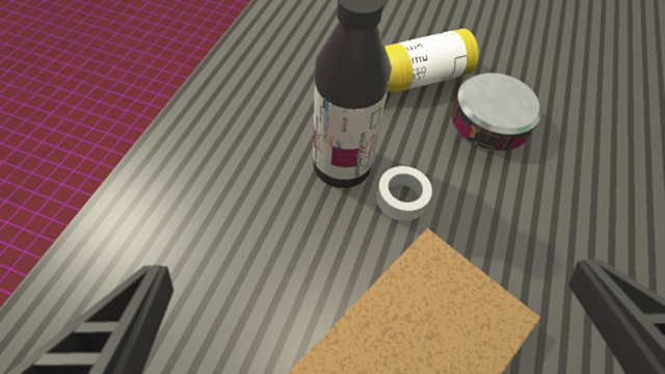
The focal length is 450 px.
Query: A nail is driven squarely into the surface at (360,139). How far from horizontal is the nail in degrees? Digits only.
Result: 0
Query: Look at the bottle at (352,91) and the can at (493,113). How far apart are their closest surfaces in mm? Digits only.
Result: 100
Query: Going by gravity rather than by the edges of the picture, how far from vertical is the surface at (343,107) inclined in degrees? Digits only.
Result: 0
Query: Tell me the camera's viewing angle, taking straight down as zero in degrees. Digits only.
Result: 34
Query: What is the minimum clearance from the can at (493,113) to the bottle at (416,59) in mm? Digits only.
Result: 17
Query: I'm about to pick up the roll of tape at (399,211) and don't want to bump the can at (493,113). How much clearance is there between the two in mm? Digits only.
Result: 78
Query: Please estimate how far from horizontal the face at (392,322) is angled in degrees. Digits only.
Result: 0
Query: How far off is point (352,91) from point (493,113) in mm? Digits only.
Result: 188
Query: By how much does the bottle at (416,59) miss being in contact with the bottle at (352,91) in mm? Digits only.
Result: 54
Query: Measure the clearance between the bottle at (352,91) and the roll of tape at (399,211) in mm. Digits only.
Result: 15
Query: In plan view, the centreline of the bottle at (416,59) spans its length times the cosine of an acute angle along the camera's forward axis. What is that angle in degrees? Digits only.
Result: 64
